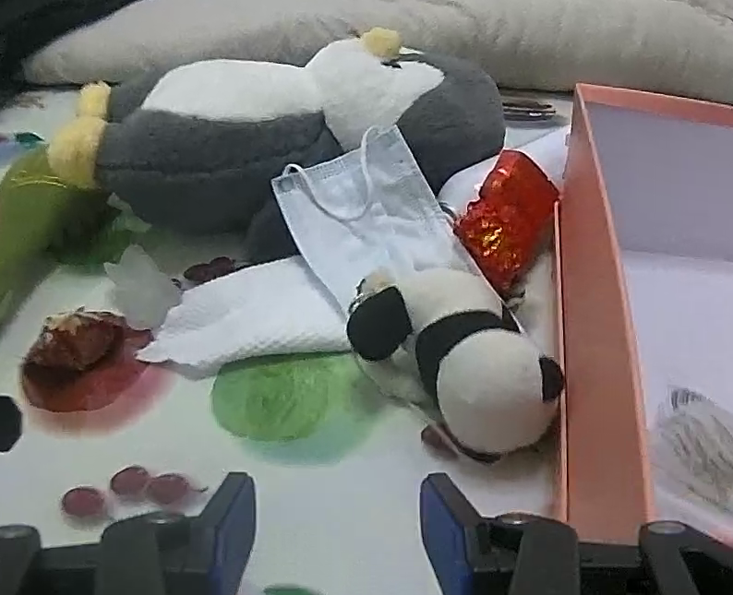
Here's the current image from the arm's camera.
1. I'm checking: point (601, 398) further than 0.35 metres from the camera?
no
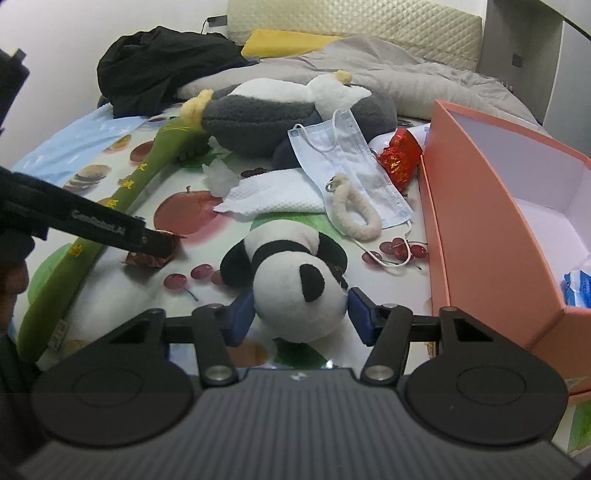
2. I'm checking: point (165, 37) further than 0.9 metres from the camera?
no
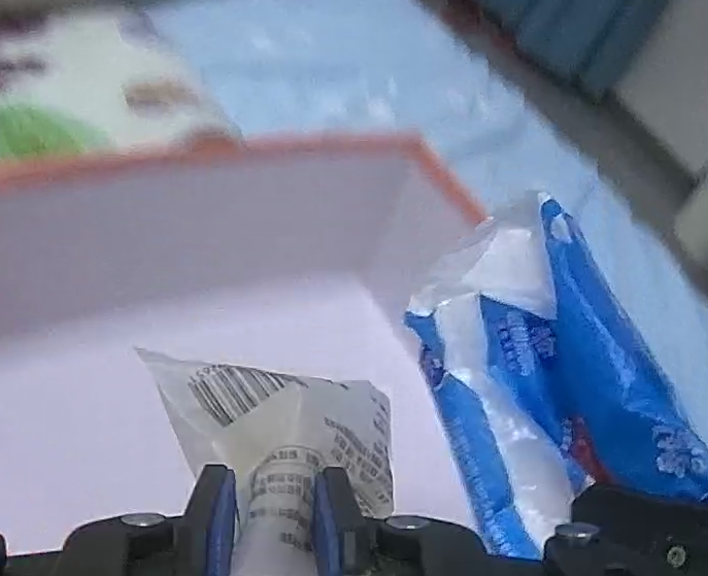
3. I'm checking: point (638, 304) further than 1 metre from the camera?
no
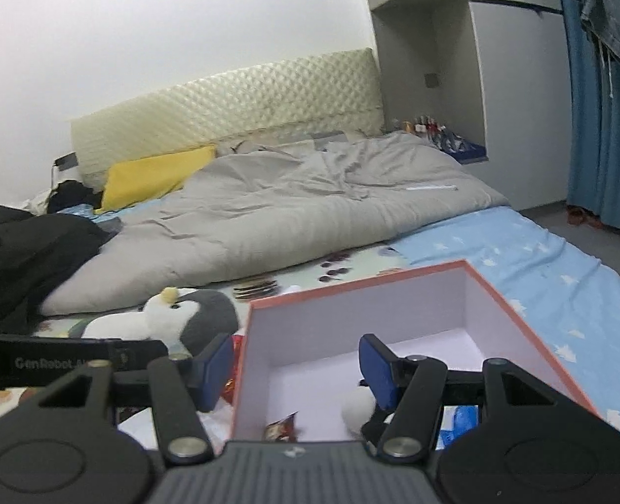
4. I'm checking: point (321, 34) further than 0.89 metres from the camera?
yes
